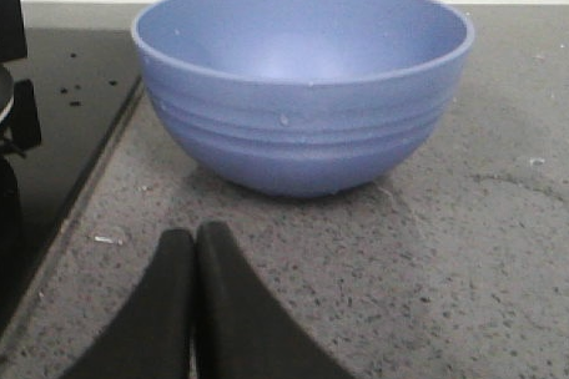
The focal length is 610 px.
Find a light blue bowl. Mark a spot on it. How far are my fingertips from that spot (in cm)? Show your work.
Where the fingertips would meet: pixel (201, 270), depth ≈ 11.7 cm
Light blue bowl: pixel (300, 86), depth ≈ 21.2 cm
Forward = object depth - fingertip depth = 21.2 - 11.7 = 9.5 cm
Right of the fingertips ≈ 3.5 cm
Down from the fingertips ≈ -3.8 cm
Distance = √(forward² + right² + down²) = √(9.5² + 3.5² + (-3.8)²) = 10.8 cm
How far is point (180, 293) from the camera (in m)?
0.09
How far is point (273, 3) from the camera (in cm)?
34.5
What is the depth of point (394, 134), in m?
0.23
